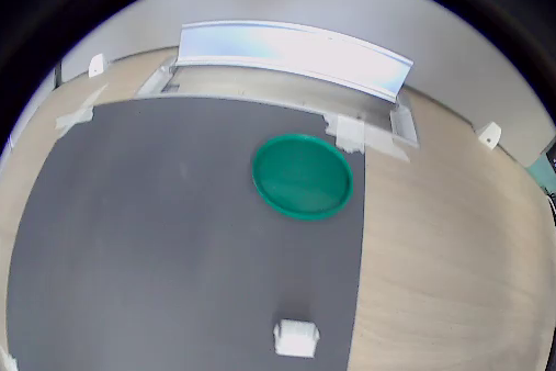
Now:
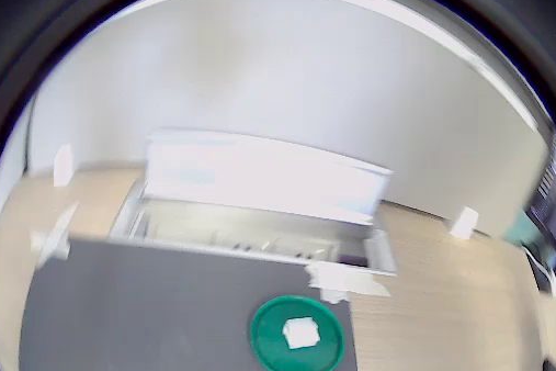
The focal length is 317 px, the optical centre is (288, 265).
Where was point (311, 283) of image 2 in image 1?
[327, 130]
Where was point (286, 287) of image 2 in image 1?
[300, 128]
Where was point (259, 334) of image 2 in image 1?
[263, 166]
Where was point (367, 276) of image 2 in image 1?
[387, 137]
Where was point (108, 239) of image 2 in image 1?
[132, 98]
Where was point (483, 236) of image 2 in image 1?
[508, 156]
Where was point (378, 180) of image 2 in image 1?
[402, 67]
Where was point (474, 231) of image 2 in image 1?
[499, 146]
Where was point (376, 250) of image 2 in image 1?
[399, 123]
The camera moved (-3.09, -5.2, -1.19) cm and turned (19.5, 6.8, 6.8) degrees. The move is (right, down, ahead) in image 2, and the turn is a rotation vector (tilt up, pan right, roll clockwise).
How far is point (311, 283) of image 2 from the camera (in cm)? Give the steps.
Match in image 1: (327, 130)
Lens distortion: too large to triangulate
Estimated depth ≈ 32.4 cm
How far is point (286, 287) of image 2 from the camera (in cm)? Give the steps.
Match in image 1: (300, 128)
Lens distortion: too large to triangulate
Estimated depth ≈ 31.5 cm
